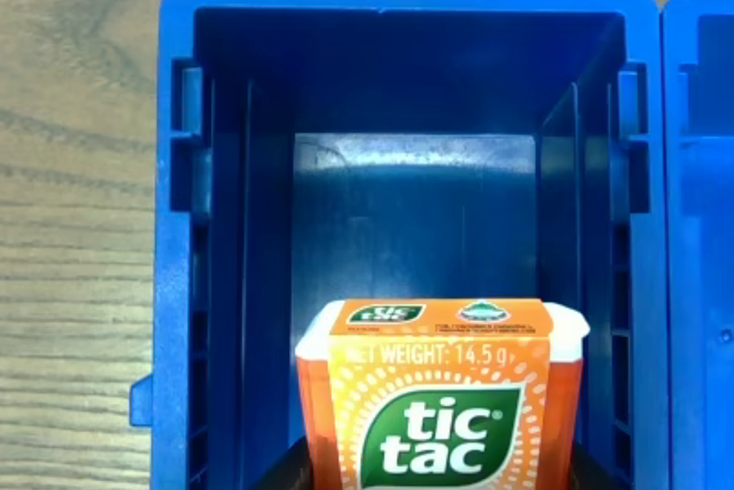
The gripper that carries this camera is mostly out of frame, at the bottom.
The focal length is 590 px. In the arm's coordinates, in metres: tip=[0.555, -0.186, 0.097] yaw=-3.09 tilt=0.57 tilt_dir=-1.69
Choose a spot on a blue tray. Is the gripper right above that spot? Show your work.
Blue tray: at (423, 148)
Spot straight below the gripper: (430, 477)
Offset right in the picture ~ 0.000 m
Offset up in the picture ~ 0.081 m
Picture right, in the arm's axes = (cos(yaw), sin(yaw)) = (cos(-3.09), sin(-3.09)) = (-0.999, -0.052)
Picture up, in the arm's axes = (-sin(yaw), cos(yaw)) = (0.052, -0.999)
Move = offset right * picture right + offset up * picture up = 0.000 * (-0.999, -0.052) + 0.081 * (0.052, -0.999) = (0.004, -0.081) m
Target = tip + move = (0.555, -0.186) + (0.004, -0.081) = (0.559, -0.267) m
Distance to move = sqrt(0.004**2 + (-0.081)**2) = 0.081 m
Lined up (within 0.02 m)? 0.081 >= 0.02, so no
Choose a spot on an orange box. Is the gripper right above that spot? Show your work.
Orange box: at (438, 377)
Spot straight below the gripper: (430, 477)
Offset right in the picture ~ -0.001 m
Offset up in the picture ~ 0.019 m
Picture right, in the arm's axes = (cos(yaw), sin(yaw)) = (cos(-3.09), sin(-3.09)) = (-0.999, -0.052)
Picture up, in the arm's axes = (-sin(yaw), cos(yaw)) = (0.052, -0.999)
Move = offset right * picture right + offset up * picture up = -0.001 * (-0.999, -0.052) + 0.019 * (0.052, -0.999) = (0.002, -0.019) m
Target = tip + move = (0.555, -0.186) + (0.002, -0.019) = (0.557, -0.205) m
Distance to move = sqrt(0.002**2 + (-0.019)**2) = 0.019 m
Lined up (within 0.02 m)? 0.019 < 0.02, so yes
